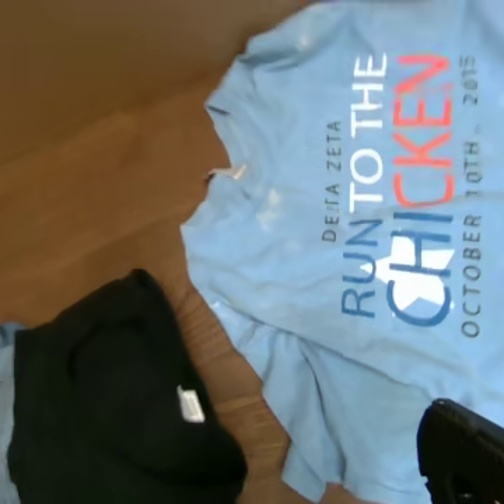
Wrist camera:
Of the black garment located at 107,447 and the T-shirt located at 419,240, which is farther away from the fingertips on the gripper? T-shirt
Left or right: which lateral move takes the gripper toward the small white tag located at 191,408? left
If the robot picked up the T-shirt located at 419,240, which way would it have to carry it in the image to reach the small white tag located at 191,408, down or up? down
Would the fingertips overshoot the small white tag located at 191,408 if the gripper advanced 10 cm? (yes/no) no
